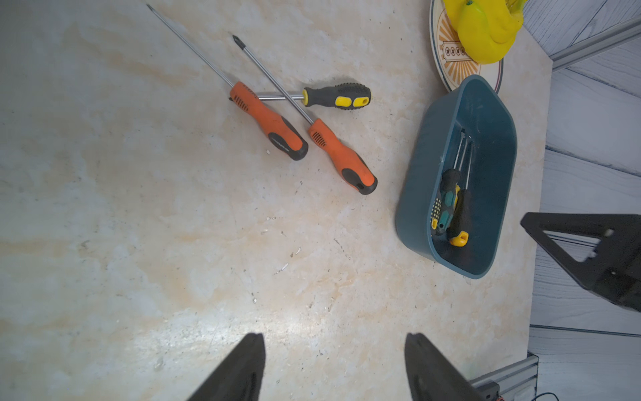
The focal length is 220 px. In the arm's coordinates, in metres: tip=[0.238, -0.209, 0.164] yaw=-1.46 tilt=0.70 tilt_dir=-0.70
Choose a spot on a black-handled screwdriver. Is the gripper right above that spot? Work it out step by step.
Black-handled screwdriver: pixel (459, 230)
Where the gripper would land: (249, 263)
Error right in the image ~ 0.291 m
Error up in the image ~ 0.020 m
Image right, in the arm's axes = (cos(yaw), sin(yaw)) = (cos(-1.46), sin(-1.46)) = (0.111, -0.994)
Image up, in the arm's axes = (-sin(yaw), cos(yaw)) = (0.994, 0.111)
Move = error right * image right + error up * image up = 0.291 * (0.111, -0.994) + 0.020 * (0.994, 0.111) = (0.052, -0.287) m
Goal = tip + move = (0.238, -0.209) + (0.052, -0.287) = (0.290, -0.496) m
Length of the move = sqrt(0.052**2 + (-0.287)**2) = 0.292 m
Lined up (within 0.02 m)? 0.292 >= 0.02, so no
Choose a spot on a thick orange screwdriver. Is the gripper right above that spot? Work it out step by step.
Thick orange screwdriver: pixel (283, 135)
Where the gripper would land: (249, 263)
Error right in the image ~ 0.028 m
Error up in the image ~ 0.117 m
Image right, in the arm's axes = (cos(yaw), sin(yaw)) = (cos(-1.46), sin(-1.46)) = (0.111, -0.994)
Image up, in the arm's axes = (-sin(yaw), cos(yaw)) = (0.994, 0.111)
Move = error right * image right + error up * image up = 0.028 * (0.111, -0.994) + 0.117 * (0.994, 0.111) = (0.119, -0.015) m
Goal = tip + move = (0.238, -0.209) + (0.119, -0.015) = (0.357, -0.224) m
Length of the move = sqrt(0.119**2 + (-0.015)**2) = 0.120 m
Lined up (within 0.02 m)? 0.120 >= 0.02, so no
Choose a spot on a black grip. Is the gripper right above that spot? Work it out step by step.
Black grip: pixel (348, 96)
Where the gripper would land: (249, 263)
Error right in the image ~ 0.102 m
Error up in the image ~ 0.168 m
Image right, in the arm's axes = (cos(yaw), sin(yaw)) = (cos(-1.46), sin(-1.46)) = (0.111, -0.994)
Image up, in the arm's axes = (-sin(yaw), cos(yaw)) = (0.994, 0.111)
Move = error right * image right + error up * image up = 0.102 * (0.111, -0.994) + 0.168 * (0.994, 0.111) = (0.178, -0.083) m
Goal = tip + move = (0.238, -0.209) + (0.178, -0.083) = (0.416, -0.292) m
Length of the move = sqrt(0.178**2 + (-0.083)**2) = 0.196 m
Lined up (within 0.02 m)? 0.196 >= 0.02, so no
